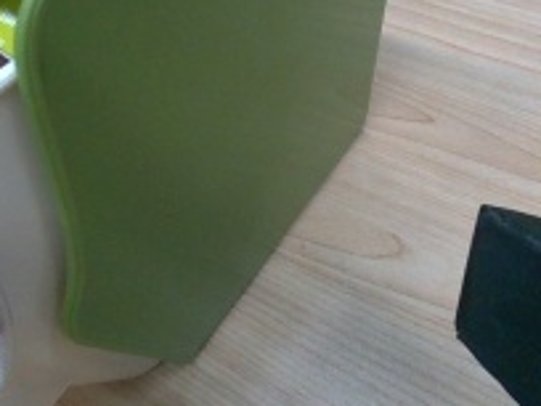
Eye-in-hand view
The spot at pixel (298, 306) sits 18 cm from the camera.
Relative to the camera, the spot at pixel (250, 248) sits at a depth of 17 cm.
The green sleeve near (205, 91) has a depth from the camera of 11 cm.
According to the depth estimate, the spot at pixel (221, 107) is 12 cm from the camera.
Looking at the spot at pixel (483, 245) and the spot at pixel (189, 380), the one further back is the spot at pixel (189, 380).
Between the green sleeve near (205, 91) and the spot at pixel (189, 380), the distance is 9 cm.
